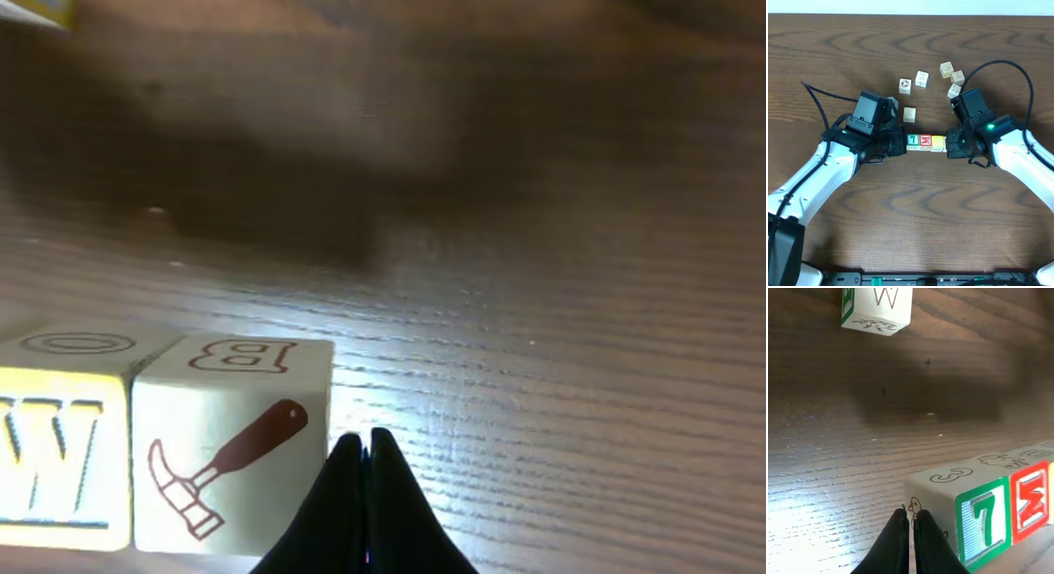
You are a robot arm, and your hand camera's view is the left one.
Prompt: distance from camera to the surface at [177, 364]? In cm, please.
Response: That's 8.8 centimeters.

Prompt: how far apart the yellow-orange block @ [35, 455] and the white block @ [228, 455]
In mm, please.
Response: Close to 32 millimeters.

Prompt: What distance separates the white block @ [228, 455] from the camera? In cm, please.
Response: It's roughly 8.1 centimeters from the lens.

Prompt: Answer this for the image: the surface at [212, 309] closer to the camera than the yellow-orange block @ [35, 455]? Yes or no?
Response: no

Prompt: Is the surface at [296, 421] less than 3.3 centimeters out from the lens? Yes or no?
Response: no

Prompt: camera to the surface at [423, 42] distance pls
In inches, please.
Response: Approximately 5.4 inches.

